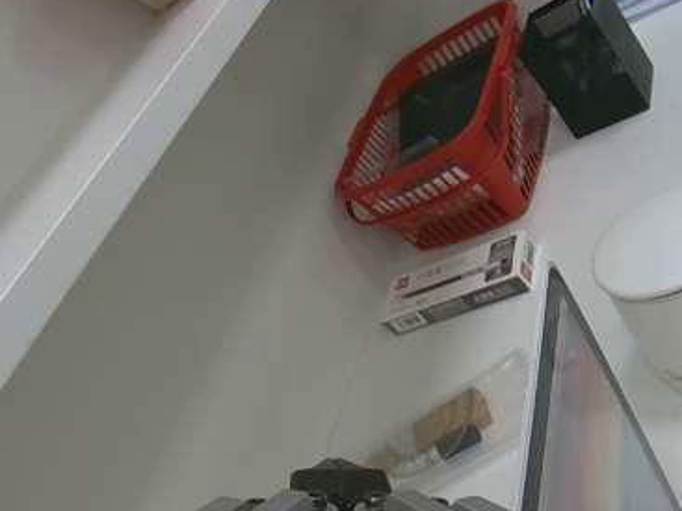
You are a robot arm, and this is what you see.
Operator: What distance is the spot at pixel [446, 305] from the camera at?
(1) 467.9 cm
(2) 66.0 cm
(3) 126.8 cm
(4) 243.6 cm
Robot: 2
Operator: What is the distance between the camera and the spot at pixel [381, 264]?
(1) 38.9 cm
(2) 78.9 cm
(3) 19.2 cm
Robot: 2
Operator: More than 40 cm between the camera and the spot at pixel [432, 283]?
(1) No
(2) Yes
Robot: 2
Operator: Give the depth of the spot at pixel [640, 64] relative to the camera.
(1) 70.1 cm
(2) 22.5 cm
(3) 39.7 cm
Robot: 1
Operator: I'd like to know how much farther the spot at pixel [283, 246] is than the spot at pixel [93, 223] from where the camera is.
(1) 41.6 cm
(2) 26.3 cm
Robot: 1
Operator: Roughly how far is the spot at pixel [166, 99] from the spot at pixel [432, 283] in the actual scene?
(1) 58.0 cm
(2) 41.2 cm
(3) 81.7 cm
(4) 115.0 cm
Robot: 2
